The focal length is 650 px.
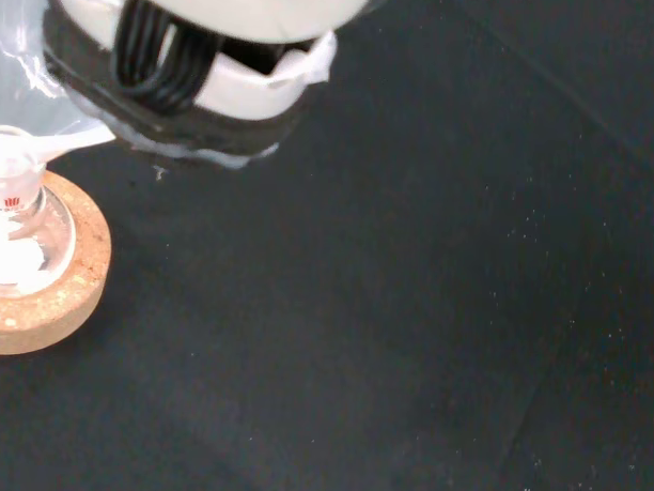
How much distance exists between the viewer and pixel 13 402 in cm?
26.8

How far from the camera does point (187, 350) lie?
30.6cm

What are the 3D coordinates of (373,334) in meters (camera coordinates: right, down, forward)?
(0.025, 0.048, 0.350)

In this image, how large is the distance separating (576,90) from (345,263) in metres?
0.295

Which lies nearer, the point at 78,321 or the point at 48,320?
the point at 48,320

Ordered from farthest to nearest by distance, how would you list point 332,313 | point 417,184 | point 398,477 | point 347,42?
point 347,42
point 417,184
point 332,313
point 398,477

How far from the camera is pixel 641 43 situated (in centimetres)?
62.1

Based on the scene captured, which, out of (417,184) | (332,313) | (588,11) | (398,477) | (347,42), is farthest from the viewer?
(588,11)

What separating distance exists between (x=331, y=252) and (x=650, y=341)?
227 millimetres

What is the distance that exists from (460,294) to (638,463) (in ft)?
0.458

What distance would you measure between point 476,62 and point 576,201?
0.431 ft

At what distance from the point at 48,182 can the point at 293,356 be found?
13.9cm

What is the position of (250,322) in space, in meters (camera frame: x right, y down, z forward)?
(-0.038, 0.038, 0.325)

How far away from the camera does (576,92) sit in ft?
1.763

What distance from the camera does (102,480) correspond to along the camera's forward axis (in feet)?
0.876

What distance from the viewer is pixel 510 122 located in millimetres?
485

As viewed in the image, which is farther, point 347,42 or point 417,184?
point 347,42

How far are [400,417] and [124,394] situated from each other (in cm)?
13.5

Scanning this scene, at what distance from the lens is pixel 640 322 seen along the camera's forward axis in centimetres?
43.5

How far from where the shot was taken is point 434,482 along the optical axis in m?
0.323

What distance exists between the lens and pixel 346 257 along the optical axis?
1.205 ft

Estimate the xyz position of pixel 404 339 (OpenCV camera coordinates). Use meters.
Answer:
(0.042, 0.052, 0.356)
